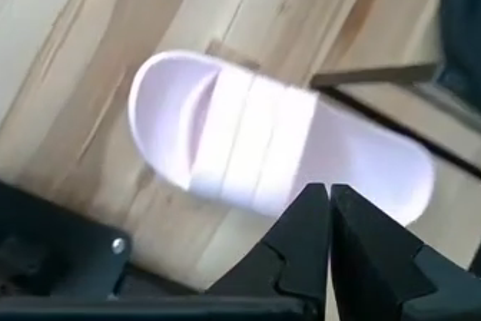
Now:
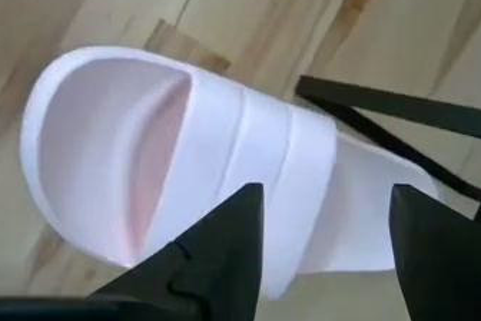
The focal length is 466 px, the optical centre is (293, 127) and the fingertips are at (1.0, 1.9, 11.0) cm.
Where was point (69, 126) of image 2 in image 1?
[155, 98]
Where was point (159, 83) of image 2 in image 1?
[206, 74]
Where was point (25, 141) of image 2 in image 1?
[129, 108]
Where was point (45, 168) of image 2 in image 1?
[141, 121]
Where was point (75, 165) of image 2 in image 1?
[159, 121]
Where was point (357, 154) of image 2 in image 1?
[361, 131]
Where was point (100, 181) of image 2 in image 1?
[173, 132]
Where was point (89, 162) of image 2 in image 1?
[167, 120]
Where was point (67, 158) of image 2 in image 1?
[154, 117]
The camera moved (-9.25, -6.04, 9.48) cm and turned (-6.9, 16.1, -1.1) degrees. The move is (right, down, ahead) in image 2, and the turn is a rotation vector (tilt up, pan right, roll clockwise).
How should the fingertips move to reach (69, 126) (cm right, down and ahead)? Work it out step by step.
Match in image 1: (155, 98)
Lens distortion: small
Corrected for the turn = (155, 98) rotated by (6.9, -16.1, 1.1) degrees = (-8, 28)
Disparity in y = 28 − 126 = -98 px
Pixels from centre = 28 − 127 = -99 px
Depth = (focal length × move down − pixels from centre × move ahead) / disparity = (466 × (-6.04) − (-99) × 9.48) / (-98) = (-2814.64 − (-938.52)) / (-98) = -1876.12 / (-98) = 19.1 cm
Right of the camera = (x − centre x) × depth / focal length = (69 − 293) × 19.1 / 466 = -9.2 cm
Down from the camera = (y − centre y) × depth / focal length = (126 − 127) × 19.1 / 466 = 0.0 cm
Offset = (right, down, depth) − fingertips = (-9.2, 0.0, 19.1) − (1.0, 1.9, 11.0) = (-10.2, -1.9, 8.1) cm
Between the fingers? no
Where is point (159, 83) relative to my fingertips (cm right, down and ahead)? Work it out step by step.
Match in image 1: (206, 74)
Lens distortion: small
Corrected for the turn = (206, 74) rotated by (6.9, -16.1, 1.1) degrees = (57, 4)
Disparity in x = 57 − 159 = -102 px
Pixels from centre = 57 − 293 = -236 px
Depth = (focal length × move right − pixels from centre × move ahead) / disparity = (466 × (-9.25) − (-236) × 9.48) / (-102) = (-4310.5 − (-2237.28)) / (-102) = -2073.22 / (-102) = 20.3 cm
Right of the camera = (x − centre x) × depth / focal length = (159 − 293) × 20.3 / 466 = -5.8 cm
Down from the camera = (y − centre y) × depth / focal length = (83 − 127) × 20.3 / 466 = -1.9 cm
Offset = (right, down, depth) − fingertips = (-5.8, -1.9, 20.3) − (1.0, 1.9, 11.0) = (-6.8, -3.8, 9.3) cm
Between the fingers? no
